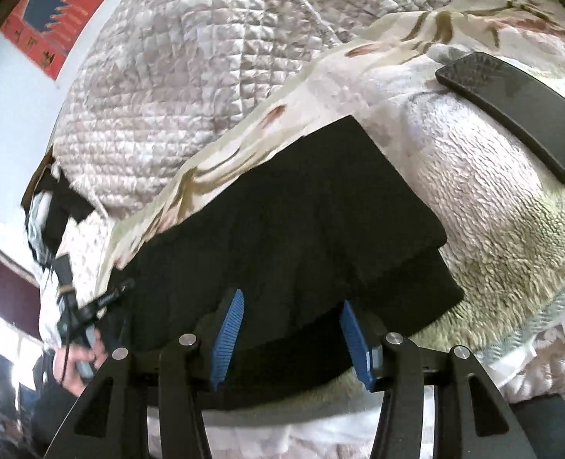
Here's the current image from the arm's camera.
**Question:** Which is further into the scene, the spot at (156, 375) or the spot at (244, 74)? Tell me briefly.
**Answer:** Probably the spot at (244, 74).

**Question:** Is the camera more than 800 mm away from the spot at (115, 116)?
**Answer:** no

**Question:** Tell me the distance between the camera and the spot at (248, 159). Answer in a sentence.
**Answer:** I'd estimate 310 mm.

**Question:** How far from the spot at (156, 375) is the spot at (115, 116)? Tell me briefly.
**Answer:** Around 646 mm, point to point.

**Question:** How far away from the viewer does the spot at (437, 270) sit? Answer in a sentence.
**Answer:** The spot at (437, 270) sits about 96 mm away.

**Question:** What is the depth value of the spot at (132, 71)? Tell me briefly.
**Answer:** Around 371 mm.

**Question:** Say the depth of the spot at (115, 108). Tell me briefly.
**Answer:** 434 mm.

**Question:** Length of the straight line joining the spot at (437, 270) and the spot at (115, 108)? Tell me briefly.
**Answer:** About 690 mm.

